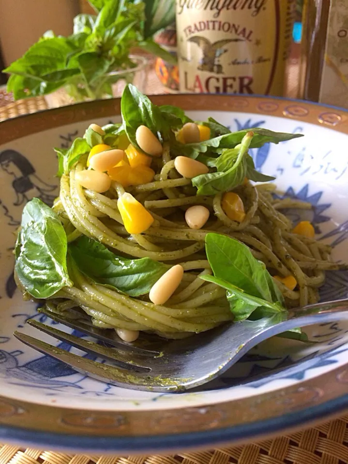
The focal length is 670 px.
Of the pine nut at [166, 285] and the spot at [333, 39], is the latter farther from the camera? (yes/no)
Yes.
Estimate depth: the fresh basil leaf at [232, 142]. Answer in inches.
7.7
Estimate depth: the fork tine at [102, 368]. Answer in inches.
6.8
